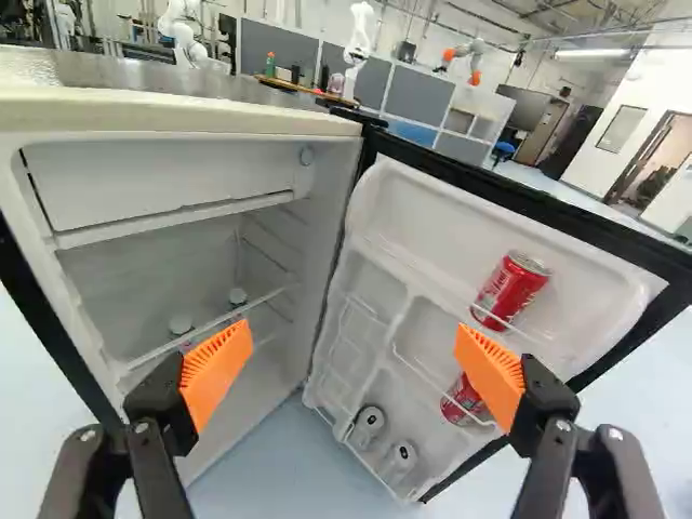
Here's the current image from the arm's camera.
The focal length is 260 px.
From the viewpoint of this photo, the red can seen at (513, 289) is 0.321 m away.
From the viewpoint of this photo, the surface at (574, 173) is 6.827 m away.
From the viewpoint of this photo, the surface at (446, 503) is 0.719 m away.
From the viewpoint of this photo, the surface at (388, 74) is 3.056 m away.
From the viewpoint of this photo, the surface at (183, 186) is 0.331 m away.
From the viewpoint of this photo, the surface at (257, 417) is 0.672 m away.
